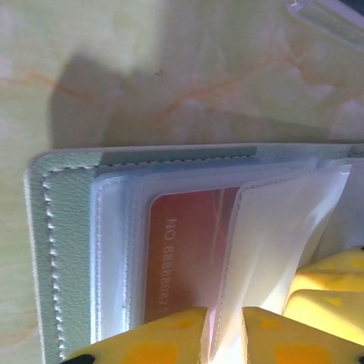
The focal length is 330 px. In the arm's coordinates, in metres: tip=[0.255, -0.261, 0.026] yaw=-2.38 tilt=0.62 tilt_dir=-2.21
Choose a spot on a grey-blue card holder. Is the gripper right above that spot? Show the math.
Grey-blue card holder: at (66, 252)
Where the gripper would land: (218, 295)
Error right in the image ≈ -0.037 m
Error up in the image ≈ 0.025 m
Image right, in the arm's axes = (cos(yaw), sin(yaw)) = (cos(-2.38), sin(-2.38)) = (-0.724, -0.690)
Image up, in the arm's axes = (-sin(yaw), cos(yaw)) = (0.690, -0.724)
Move = error right × image right + error up × image up = -0.037 × (-0.724, -0.690) + 0.025 × (0.690, -0.724) = (0.044, 0.007) m
New position = tip + move = (0.255, -0.261) + (0.044, 0.007) = (0.299, -0.254) m
Length of the move = √(0.044² + 0.007²) = 0.045 m
Lined up (within 0.02 m)? 0.045 ≥ 0.02, so no
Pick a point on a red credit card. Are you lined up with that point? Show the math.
Red credit card: at (183, 259)
Where the gripper would land: (218, 295)
Error right in the image ≈ -0.011 m
Error up in the image ≈ 0.017 m
Image right, in the arm's axes = (cos(yaw), sin(yaw)) = (cos(-2.38), sin(-2.38)) = (-0.724, -0.690)
Image up, in the arm's axes = (-sin(yaw), cos(yaw)) = (0.690, -0.724)
Move = error right × image right + error up × image up = -0.011 × (-0.724, -0.690) + 0.017 × (0.690, -0.724) = (0.020, -0.005) m
New position = tip + move = (0.255, -0.261) + (0.020, -0.005) = (0.275, -0.266) m
Length of the move = √(0.020² + (-0.005)²) = 0.021 m
Lined up (within 0.02 m)? 0.021 ≥ 0.02, so no
